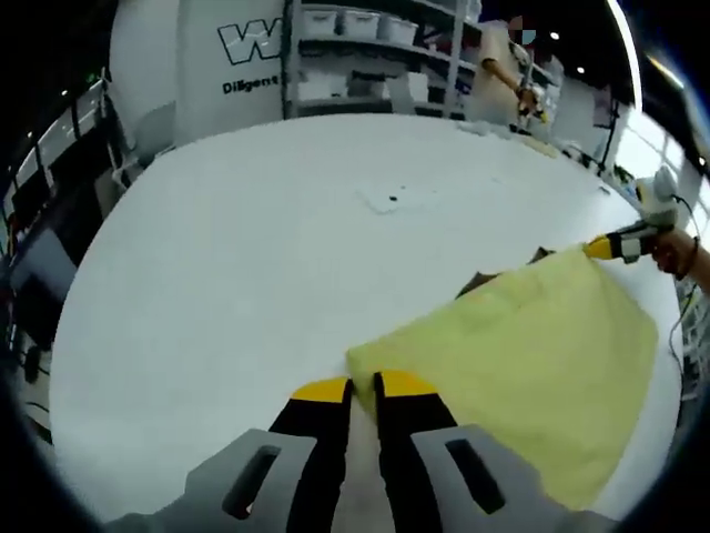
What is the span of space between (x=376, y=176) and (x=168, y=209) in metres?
0.308

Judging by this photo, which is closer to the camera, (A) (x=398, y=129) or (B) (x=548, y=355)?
(B) (x=548, y=355)

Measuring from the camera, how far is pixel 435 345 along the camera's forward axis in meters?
0.133

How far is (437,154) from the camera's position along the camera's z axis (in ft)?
1.346

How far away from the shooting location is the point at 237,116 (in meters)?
1.659

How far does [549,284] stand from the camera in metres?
0.170

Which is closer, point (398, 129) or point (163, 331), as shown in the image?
point (163, 331)

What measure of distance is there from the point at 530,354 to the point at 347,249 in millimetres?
169

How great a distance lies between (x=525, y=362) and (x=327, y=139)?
0.492 m

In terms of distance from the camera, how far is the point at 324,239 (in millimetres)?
208

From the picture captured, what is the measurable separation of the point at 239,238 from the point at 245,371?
13.3 cm

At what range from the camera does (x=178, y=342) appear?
125mm

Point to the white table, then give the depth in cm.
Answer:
(277, 255), 19.1 cm

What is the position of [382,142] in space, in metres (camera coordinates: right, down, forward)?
(0.046, -0.252, 0.436)

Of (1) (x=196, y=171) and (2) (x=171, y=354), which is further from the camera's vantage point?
(1) (x=196, y=171)

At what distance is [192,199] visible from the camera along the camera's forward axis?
26.4cm

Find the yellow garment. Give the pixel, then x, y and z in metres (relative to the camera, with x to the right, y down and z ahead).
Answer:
(533, 355), at (0.122, 0.063, 0.124)

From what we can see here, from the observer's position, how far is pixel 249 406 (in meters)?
0.106

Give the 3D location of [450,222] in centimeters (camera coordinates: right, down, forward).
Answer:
(9.8, -4.7, 23.9)
